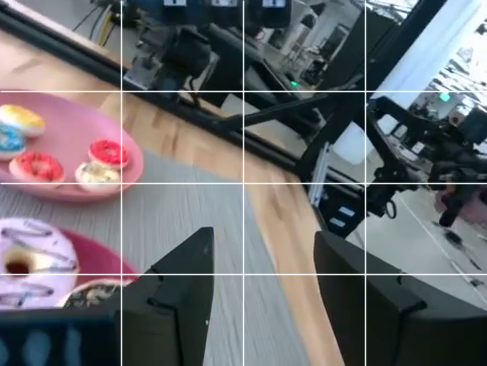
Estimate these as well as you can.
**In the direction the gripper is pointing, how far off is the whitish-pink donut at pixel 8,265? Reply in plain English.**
The gripper's remaining advance to be level with the whitish-pink donut at pixel 8,265 is 9.9 cm.

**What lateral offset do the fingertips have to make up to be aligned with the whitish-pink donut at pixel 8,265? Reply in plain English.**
The lateral offset of the whitish-pink donut at pixel 8,265 from the gripper fingertips is 17.3 cm to the left.

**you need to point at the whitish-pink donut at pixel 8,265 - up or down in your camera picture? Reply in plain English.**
As shown by the wrist cam, the gripper reaches the whitish-pink donut at pixel 8,265 in aim by moving down.

